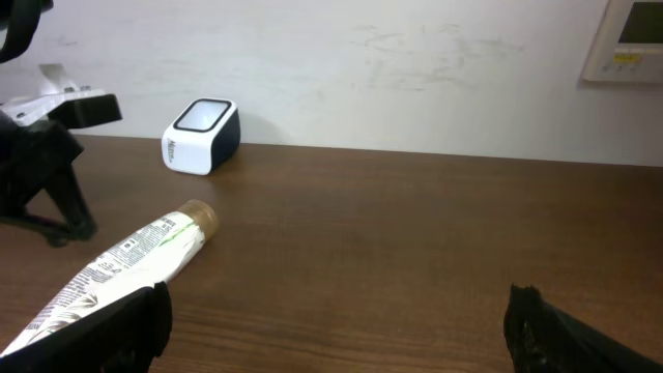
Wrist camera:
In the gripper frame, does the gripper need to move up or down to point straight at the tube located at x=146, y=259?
Down
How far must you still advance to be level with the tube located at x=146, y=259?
Roughly 17.5 centimeters
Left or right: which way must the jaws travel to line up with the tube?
Left
